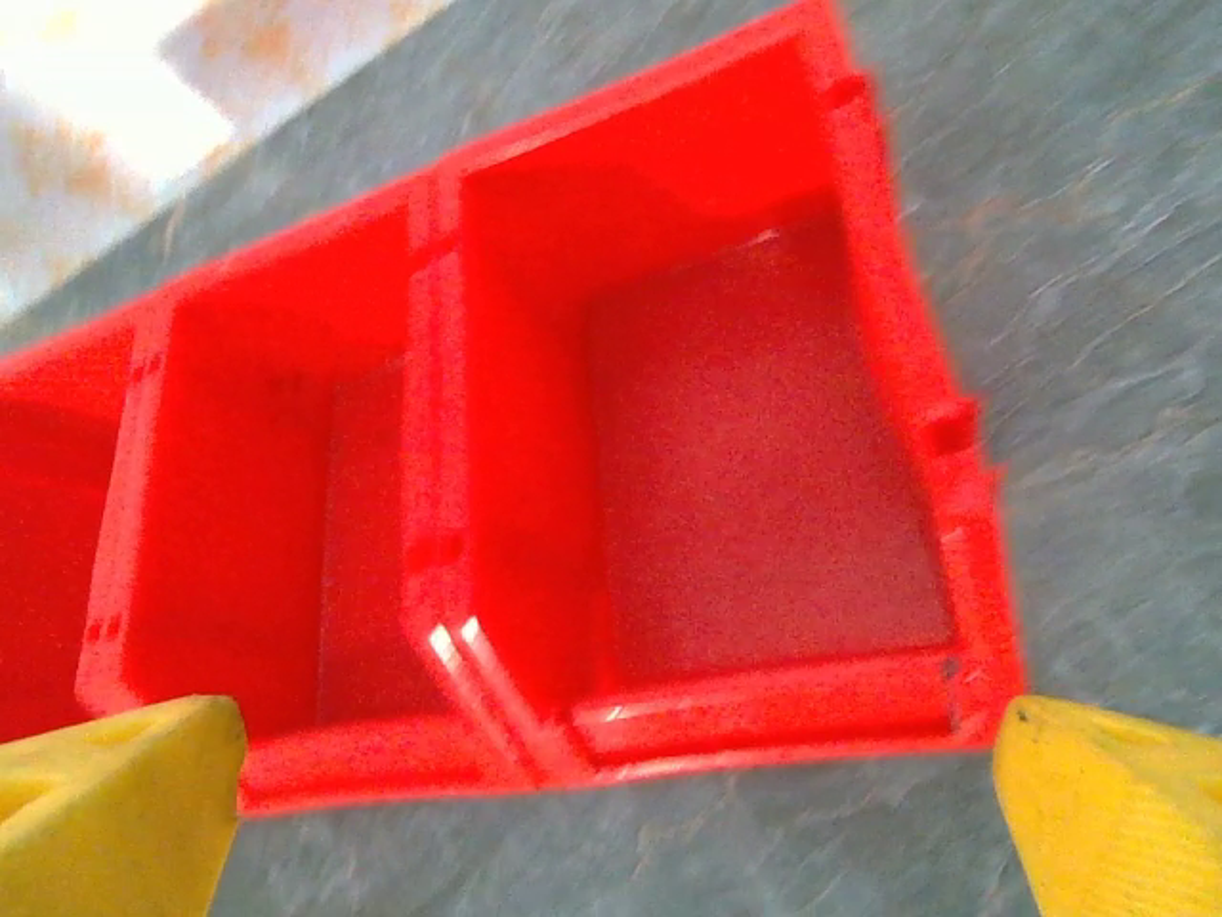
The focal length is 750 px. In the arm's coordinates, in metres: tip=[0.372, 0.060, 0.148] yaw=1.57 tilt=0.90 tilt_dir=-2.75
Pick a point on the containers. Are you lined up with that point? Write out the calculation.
Containers: pixel (747, 478)
Going straight down, the gripper lands at: (795, 731)
Error right in the image ~ -0.017 m
Error up in the image ~ 0.075 m
Image right, in the arm's axes = (cos(yaw), sin(yaw)) = (cos(1.57), sin(1.57)) = (0.001, 1.000)
Image up, in the arm's axes = (-sin(yaw), cos(yaw)) = (-1.000, 0.001)
Move = error right * image right + error up * image up = -0.017 * (0.001, 1.000) + 0.075 * (-1.000, 0.001) = (-0.075, -0.017) m
Goal = tip + move = (0.372, 0.060) + (-0.075, -0.017) = (0.297, 0.043) m
Distance to move = sqrt((-0.075)**2 + (-0.017)**2) = 0.077 m
Lined up (within 0.02 m)? 0.077 >= 0.02, so no
